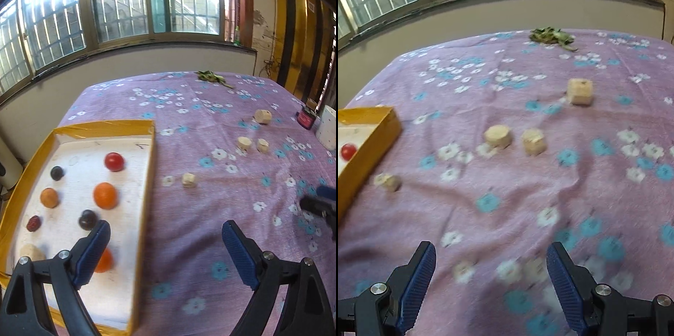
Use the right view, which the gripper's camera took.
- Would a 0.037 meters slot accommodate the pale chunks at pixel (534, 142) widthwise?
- yes
